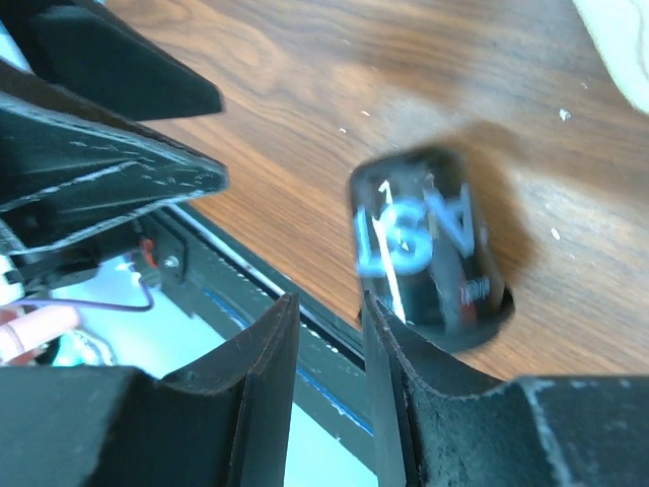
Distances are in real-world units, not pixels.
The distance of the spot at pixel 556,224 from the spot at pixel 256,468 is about 212 mm.
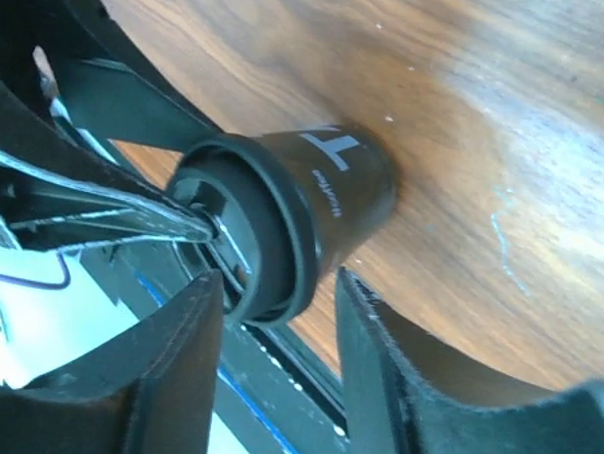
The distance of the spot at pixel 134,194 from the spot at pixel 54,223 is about 44 mm.
